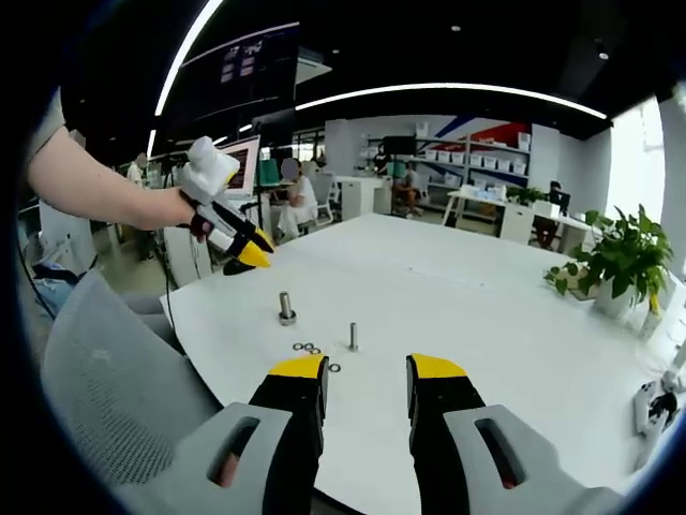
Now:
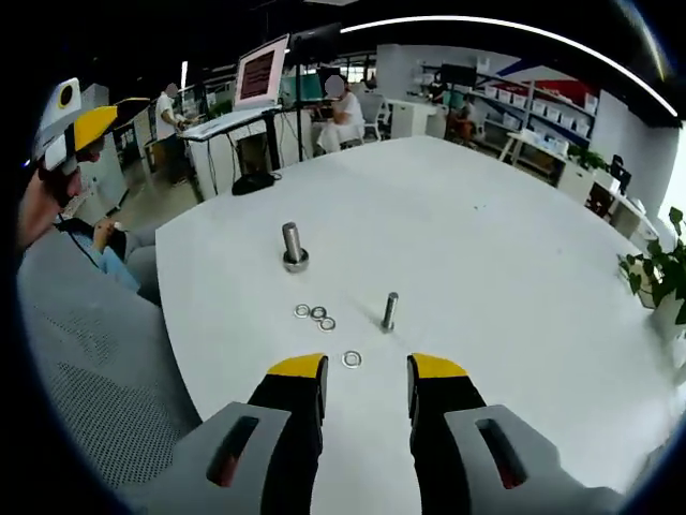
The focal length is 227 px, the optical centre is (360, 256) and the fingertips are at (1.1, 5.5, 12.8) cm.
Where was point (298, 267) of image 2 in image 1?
[290, 321]
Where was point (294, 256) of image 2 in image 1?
[286, 315]
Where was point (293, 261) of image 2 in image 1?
[286, 317]
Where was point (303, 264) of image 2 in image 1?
[293, 319]
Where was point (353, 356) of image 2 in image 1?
[335, 365]
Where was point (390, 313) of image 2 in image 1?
[353, 338]
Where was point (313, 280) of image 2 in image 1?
[302, 328]
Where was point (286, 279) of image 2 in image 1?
[282, 330]
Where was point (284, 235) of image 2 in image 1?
[280, 300]
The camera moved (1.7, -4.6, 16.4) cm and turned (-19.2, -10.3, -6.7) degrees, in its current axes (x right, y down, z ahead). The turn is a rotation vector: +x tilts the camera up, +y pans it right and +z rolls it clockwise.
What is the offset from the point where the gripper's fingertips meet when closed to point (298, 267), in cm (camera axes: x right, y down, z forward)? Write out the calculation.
Same point in image 1: (290, 321)
Lens distortion: too large to triangulate
Depth: about 29.5 cm
Right of the camera: about -8.3 cm
Down from the camera: about 1.5 cm
From the fingertips = (right, down, depth) - fingertips = (-8.3, 1.5, 29.5) - (1.1, 5.5, 12.8) = (-9.4, -4.0, 16.7) cm
Is that point where the fingertips would close? no
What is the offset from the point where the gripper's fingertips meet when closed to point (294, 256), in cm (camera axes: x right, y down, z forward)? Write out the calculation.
Same point in image 1: (286, 315)
Lens distortion: too large to triangulate
Depth: about 28.7 cm
Right of the camera: about -8.6 cm
Down from the camera: about 0.1 cm
From the fingertips = (right, down, depth) - fingertips = (-8.6, 0.1, 28.7) - (1.1, 5.5, 12.8) = (-9.7, -5.4, 15.9) cm
Is that point where the fingertips would close? no
